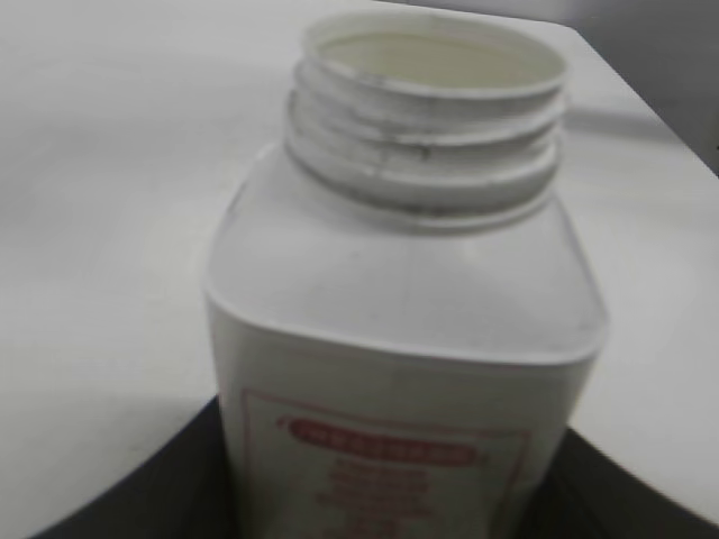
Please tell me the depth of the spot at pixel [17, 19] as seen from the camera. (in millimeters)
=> Looks like 447 millimeters.
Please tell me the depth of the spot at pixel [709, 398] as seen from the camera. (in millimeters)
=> Looks like 195 millimeters.
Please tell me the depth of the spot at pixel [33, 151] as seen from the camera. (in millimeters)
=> Looks like 283 millimeters.
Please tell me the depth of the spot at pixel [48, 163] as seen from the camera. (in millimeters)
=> Looks like 274 millimeters.
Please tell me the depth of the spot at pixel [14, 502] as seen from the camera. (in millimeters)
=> Looks like 140 millimeters.
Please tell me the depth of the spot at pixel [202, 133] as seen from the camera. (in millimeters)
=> Looks like 320 millimeters.
